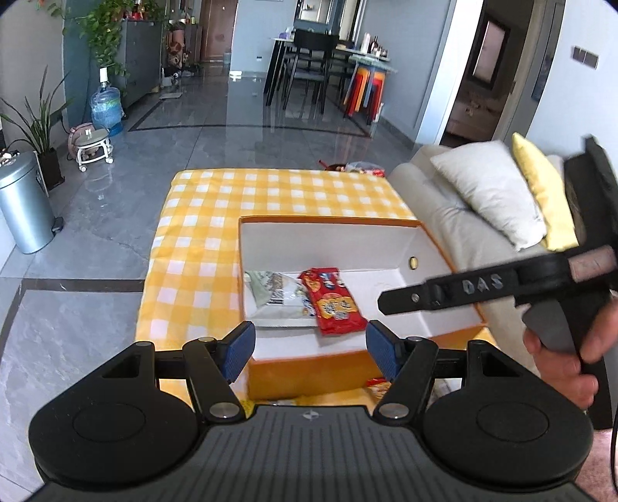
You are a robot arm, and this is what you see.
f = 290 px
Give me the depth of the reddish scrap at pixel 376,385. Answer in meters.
~0.33 m
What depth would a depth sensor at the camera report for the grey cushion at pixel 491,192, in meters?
~0.71 m
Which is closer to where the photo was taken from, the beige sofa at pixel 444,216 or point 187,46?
the beige sofa at pixel 444,216
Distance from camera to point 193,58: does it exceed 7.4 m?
no
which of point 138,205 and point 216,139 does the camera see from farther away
point 216,139
